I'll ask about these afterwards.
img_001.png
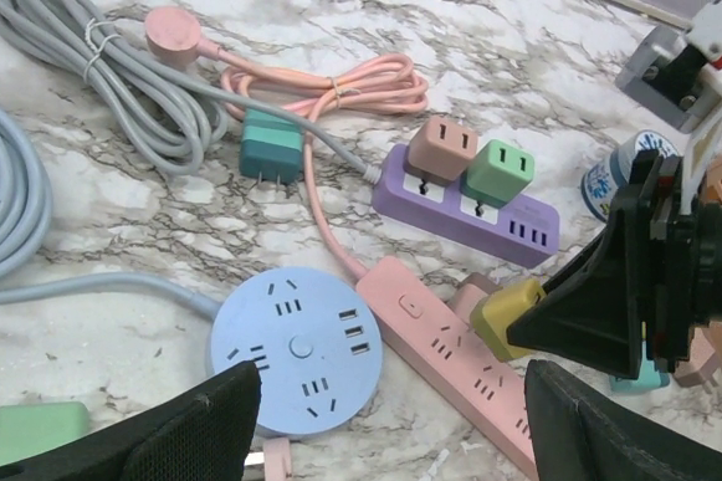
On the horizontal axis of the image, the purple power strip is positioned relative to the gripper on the right.
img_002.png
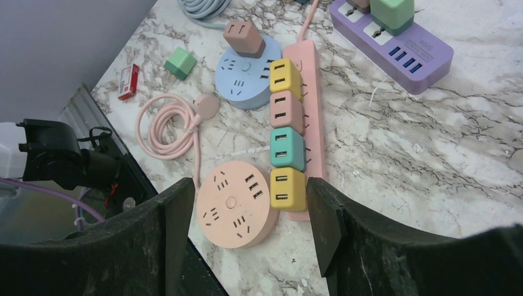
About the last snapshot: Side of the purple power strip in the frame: right.
